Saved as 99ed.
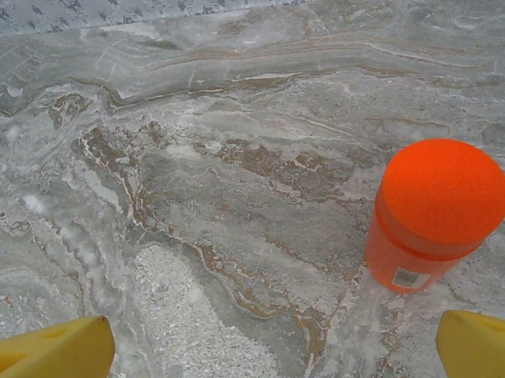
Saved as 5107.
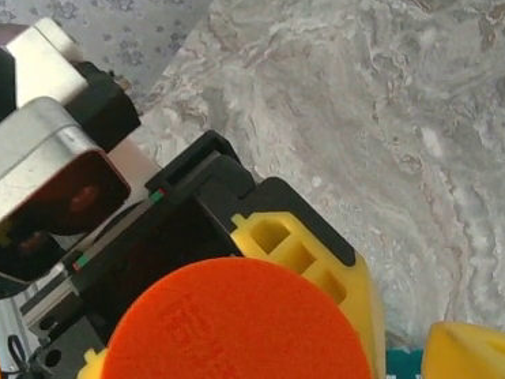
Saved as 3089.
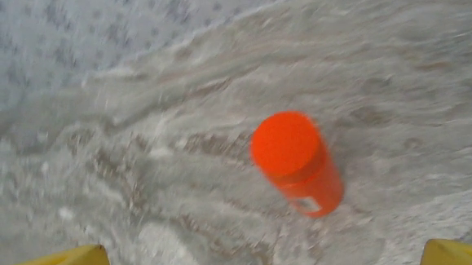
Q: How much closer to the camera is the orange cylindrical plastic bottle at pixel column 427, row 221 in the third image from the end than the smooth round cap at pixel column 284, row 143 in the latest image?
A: 86 millimeters
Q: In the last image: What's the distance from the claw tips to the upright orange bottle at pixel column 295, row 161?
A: 123 millimeters
